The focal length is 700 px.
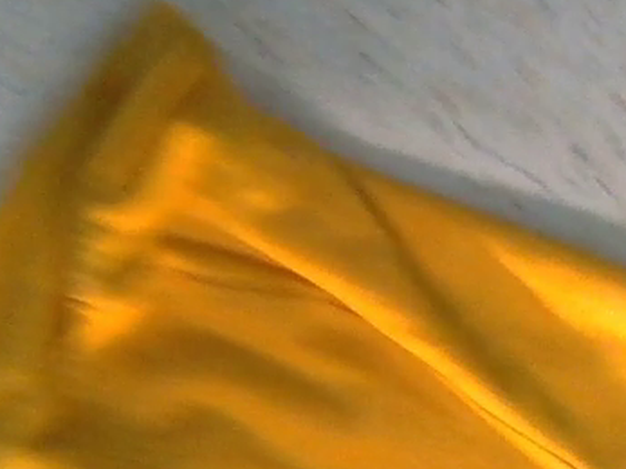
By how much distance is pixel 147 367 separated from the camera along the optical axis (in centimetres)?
15.3

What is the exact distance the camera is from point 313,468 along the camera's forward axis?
0.531 feet

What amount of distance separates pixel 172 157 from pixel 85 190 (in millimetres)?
19

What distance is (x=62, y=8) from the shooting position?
0.145 metres

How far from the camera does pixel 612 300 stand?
167 millimetres

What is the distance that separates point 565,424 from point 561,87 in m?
0.080

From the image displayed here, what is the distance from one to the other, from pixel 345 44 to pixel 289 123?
0.068 ft

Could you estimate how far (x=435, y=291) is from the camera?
0.161m

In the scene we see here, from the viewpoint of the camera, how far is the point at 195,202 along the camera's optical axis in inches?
5.75

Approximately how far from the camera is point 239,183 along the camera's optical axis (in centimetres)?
14.6

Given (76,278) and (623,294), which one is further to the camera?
(623,294)

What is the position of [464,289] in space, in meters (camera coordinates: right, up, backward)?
(0.035, -0.013, -0.163)

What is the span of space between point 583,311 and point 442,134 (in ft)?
0.177

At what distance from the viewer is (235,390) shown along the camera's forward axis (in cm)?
15.7

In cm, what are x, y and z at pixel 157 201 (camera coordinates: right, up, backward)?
(-3.2, 0.7, -14.3)

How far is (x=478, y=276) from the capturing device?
0.534ft

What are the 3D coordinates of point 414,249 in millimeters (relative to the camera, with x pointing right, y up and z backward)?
(23, -4, -160)

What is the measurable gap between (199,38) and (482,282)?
8.3 centimetres
